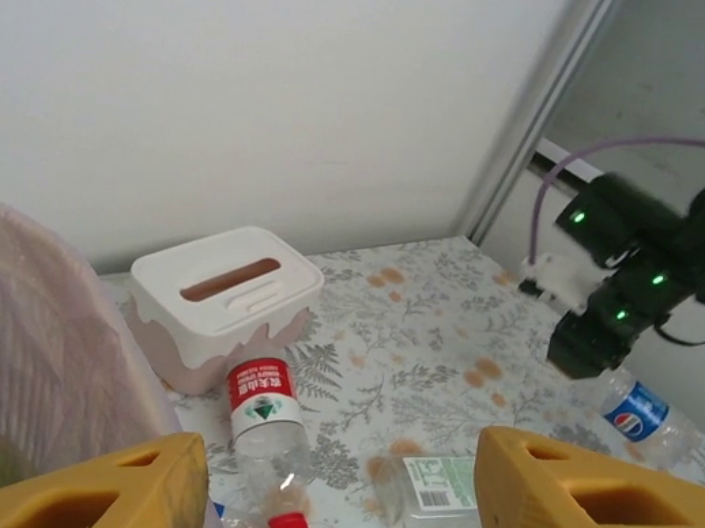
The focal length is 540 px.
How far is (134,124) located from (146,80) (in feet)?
0.163

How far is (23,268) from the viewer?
0.567 ft

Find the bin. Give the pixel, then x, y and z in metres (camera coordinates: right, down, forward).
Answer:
[23, 325], at (-0.115, 0.022, 0.181)

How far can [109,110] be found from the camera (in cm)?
53.8

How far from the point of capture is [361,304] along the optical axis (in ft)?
2.419

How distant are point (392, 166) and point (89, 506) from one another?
0.837 metres

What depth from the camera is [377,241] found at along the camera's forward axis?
0.974 m

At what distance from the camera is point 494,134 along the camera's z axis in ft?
3.302

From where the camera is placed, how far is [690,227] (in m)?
0.447

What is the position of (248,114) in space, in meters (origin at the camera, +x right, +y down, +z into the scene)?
(-0.127, -0.182, 0.645)

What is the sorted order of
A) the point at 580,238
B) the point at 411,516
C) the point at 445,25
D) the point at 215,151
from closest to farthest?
the point at 411,516, the point at 580,238, the point at 215,151, the point at 445,25

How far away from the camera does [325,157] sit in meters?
0.771

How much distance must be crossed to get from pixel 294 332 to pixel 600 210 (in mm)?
337

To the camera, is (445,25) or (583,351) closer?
(583,351)

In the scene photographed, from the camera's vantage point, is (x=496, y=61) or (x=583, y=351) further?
(x=496, y=61)

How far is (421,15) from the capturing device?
0.722 metres

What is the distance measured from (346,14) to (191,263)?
35.8cm

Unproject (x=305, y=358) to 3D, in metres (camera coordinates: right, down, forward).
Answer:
(-0.054, 0.108, 0.612)

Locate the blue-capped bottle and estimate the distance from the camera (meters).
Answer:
[637,418], 0.575 meters
